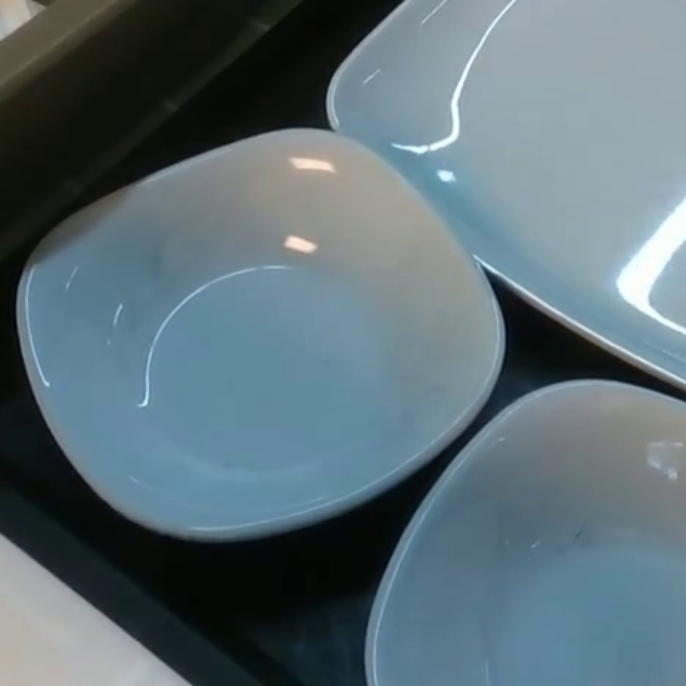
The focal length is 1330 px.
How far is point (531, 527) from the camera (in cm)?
35.0
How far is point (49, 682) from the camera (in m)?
0.198
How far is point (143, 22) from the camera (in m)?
0.398
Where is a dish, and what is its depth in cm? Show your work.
Position in the image: (261, 316)
Edges: (55, 434), (456, 244)
Apparent size = √((456 - 55)² + (434 - 244)²) = 444 px
Actual size ≈ 12.5 cm
Distance from the camera = focal length × actual size / apparent size = 1330 × 12.5 / 444 = 37.4 cm
